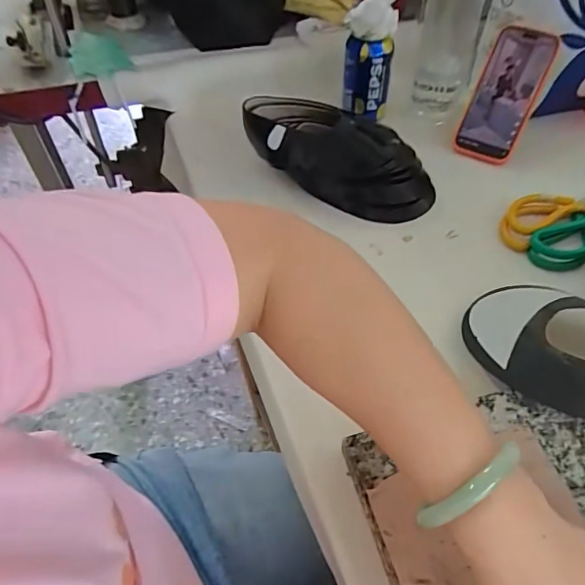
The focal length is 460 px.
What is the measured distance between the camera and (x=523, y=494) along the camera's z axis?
0.698 feet

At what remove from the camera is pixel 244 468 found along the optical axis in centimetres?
49.1

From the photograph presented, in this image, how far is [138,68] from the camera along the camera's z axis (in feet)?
2.330

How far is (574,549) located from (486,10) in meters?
0.698

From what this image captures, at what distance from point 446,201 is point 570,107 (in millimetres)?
300

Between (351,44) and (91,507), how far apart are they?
62.1 centimetres

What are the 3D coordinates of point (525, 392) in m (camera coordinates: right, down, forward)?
(0.203, 0.088, 0.381)

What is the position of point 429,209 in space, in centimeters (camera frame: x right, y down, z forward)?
(17.6, -10.1, 59.1)

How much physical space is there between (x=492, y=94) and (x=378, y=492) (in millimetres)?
565

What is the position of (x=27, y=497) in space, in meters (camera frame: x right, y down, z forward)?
(-0.128, 0.101, 0.222)

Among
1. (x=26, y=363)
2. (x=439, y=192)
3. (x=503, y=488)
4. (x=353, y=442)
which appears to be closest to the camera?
(x=26, y=363)

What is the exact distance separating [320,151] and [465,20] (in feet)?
0.979

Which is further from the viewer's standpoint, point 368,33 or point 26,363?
point 368,33

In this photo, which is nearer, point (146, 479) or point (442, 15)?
point (146, 479)

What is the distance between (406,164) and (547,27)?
0.885ft

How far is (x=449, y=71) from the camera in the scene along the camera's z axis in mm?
689

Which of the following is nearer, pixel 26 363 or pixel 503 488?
pixel 26 363

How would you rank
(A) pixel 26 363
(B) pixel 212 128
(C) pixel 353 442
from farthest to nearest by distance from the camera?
(B) pixel 212 128
(C) pixel 353 442
(A) pixel 26 363

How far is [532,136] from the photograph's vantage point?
0.691 m

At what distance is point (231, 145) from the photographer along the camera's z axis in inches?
29.34

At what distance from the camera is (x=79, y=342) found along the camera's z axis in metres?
0.195

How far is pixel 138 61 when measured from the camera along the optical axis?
72.0 centimetres

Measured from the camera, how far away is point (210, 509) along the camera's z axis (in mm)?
458
